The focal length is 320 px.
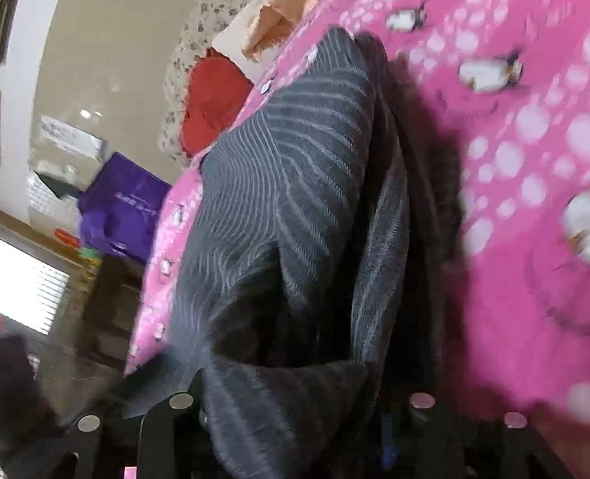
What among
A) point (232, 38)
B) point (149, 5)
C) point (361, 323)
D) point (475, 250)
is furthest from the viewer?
point (149, 5)

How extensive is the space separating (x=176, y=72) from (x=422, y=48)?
1100 millimetres

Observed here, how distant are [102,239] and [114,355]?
1903 millimetres

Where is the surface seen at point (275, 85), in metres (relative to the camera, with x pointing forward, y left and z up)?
(0.386, 0.025, 0.204)

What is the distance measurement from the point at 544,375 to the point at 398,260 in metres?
0.070

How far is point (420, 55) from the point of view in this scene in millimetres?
209

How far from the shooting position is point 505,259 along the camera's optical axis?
110 millimetres

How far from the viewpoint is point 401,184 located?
12.0cm

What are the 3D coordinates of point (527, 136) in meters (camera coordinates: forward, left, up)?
(0.117, -0.111, 0.051)

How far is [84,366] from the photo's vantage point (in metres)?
2.067

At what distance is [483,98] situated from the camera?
15.0 centimetres

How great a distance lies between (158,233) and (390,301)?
24.96 inches

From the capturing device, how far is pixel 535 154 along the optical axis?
110 mm

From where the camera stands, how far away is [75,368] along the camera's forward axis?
79.31 inches

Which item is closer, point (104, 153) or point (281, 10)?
point (281, 10)

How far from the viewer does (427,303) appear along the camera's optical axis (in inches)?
4.53

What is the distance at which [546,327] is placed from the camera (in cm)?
8.3

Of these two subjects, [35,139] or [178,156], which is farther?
[35,139]

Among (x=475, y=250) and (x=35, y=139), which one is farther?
(x=35, y=139)

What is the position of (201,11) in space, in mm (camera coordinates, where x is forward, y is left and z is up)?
(850, 316, 787)

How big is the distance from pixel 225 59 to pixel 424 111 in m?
0.906

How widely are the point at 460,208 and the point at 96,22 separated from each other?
5.239ft

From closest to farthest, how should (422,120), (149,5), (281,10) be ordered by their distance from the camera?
(422,120) < (281,10) < (149,5)
